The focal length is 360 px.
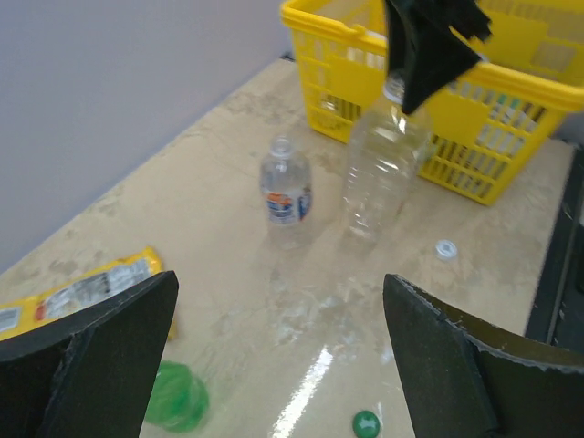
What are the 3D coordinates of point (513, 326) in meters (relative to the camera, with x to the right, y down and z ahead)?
(0.288, 0.139, 0.470)

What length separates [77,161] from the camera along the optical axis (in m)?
0.593

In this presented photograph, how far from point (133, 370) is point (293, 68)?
0.899 metres

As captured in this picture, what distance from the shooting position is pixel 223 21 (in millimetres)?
737

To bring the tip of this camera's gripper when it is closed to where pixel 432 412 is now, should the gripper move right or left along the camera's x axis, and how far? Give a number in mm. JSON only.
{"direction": "right", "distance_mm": 45}

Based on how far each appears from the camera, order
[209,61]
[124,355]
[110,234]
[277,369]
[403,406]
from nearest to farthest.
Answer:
[124,355] < [403,406] < [277,369] < [110,234] < [209,61]

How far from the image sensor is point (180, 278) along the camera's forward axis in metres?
0.538

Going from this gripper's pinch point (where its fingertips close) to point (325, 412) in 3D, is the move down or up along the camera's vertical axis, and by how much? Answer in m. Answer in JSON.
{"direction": "down", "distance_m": 0.201}

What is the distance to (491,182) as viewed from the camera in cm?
54.8

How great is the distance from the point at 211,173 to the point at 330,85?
27.2 cm

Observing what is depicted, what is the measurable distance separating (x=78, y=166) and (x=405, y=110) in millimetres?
540

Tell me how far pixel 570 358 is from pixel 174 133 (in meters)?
0.778

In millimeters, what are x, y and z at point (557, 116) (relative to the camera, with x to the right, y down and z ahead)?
(307, -124, 414)

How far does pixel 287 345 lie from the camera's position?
1.538 feet

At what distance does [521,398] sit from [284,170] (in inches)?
15.54

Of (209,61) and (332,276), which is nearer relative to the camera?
(332,276)

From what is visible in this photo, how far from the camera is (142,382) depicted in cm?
11.7

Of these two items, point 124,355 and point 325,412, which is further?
point 325,412

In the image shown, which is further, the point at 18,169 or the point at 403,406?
the point at 18,169

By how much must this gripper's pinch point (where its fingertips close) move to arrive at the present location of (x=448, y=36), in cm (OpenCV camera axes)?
(13.0, -17.4, 13.6)

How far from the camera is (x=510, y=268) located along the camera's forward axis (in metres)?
0.524

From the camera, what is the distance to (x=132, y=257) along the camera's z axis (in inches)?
21.61

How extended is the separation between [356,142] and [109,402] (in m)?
0.358

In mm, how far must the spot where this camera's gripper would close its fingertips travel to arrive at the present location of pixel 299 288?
377

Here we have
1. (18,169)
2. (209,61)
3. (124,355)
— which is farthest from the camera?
(209,61)

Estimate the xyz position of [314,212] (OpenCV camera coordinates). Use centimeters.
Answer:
(2.8, -1.7, 60.7)

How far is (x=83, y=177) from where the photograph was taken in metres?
0.614
